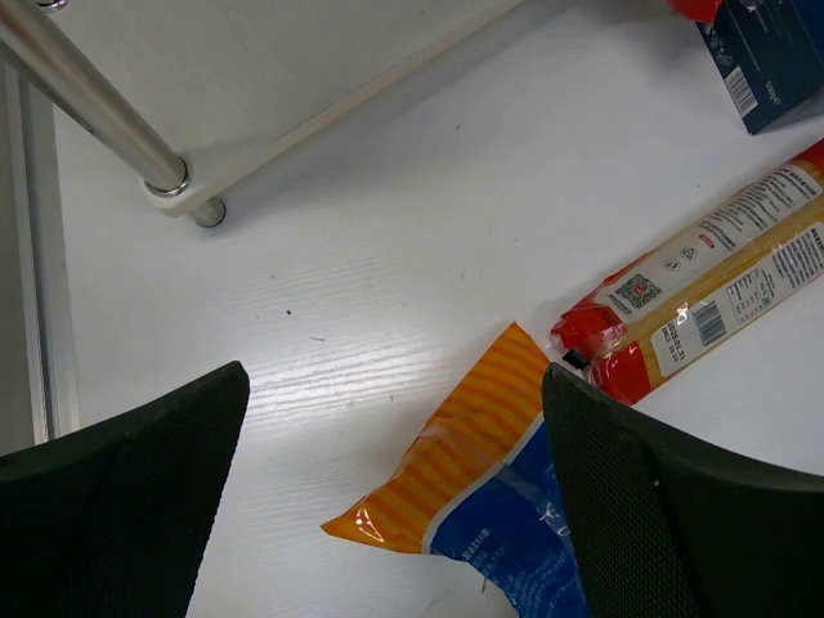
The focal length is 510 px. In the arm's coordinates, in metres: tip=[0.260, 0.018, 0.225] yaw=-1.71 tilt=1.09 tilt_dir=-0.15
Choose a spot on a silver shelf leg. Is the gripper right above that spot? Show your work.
Silver shelf leg: at (35, 45)
Spot straight below the gripper: (399, 399)
Error right in the picture: about -0.137 m
Error up in the picture: about 0.122 m
Picture right, in the arm's axes = (cos(yaw), sin(yaw)) = (cos(-1.71), sin(-1.71)) = (-0.139, -0.990)
Picture up, in the arm's axes = (-sin(yaw), cos(yaw)) = (0.990, -0.139)
Move = error right * picture right + error up * picture up = -0.137 * (-0.139, -0.990) + 0.122 * (0.990, -0.139) = (0.140, 0.119) m
Goal = tip + move = (0.260, 0.018) + (0.140, 0.119) = (0.400, 0.137) m
Length of the move = sqrt(0.140^2 + 0.119^2) = 0.184 m
Lined up (within 0.02 m)? 0.184 >= 0.02, so no
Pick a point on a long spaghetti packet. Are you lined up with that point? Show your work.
Long spaghetti packet: at (688, 295)
Spot straight below the gripper: (399, 399)
Error right in the picture: about 0.196 m
Error up in the picture: about 0.070 m
Picture right, in the arm's axes = (cos(yaw), sin(yaw)) = (cos(-1.71), sin(-1.71)) = (-0.139, -0.990)
Picture up, in the arm's axes = (-sin(yaw), cos(yaw)) = (0.990, -0.139)
Move = error right * picture right + error up * picture up = 0.196 * (-0.139, -0.990) + 0.070 * (0.990, -0.139) = (0.042, -0.204) m
Goal = tip + move = (0.260, 0.018) + (0.042, -0.204) = (0.302, -0.186) m
Length of the move = sqrt(0.042^2 + (-0.204)^2) = 0.208 m
Lined up (within 0.02 m)? 0.208 >= 0.02, so no
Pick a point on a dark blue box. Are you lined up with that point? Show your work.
Dark blue box: at (765, 44)
Spot straight below the gripper: (399, 399)
Error right in the picture: about 0.262 m
Error up in the picture: about 0.254 m
Picture right, in the arm's axes = (cos(yaw), sin(yaw)) = (cos(-1.71), sin(-1.71)) = (-0.139, -0.990)
Picture up, in the arm's axes = (-sin(yaw), cos(yaw)) = (0.990, -0.139)
Move = error right * picture right + error up * picture up = 0.262 * (-0.139, -0.990) + 0.254 * (0.990, -0.139) = (0.215, -0.295) m
Goal = tip + move = (0.260, 0.018) + (0.215, -0.295) = (0.475, -0.277) m
Length of the move = sqrt(0.215^2 + (-0.295)^2) = 0.365 m
Lined up (within 0.02 m)? 0.365 >= 0.02, so no
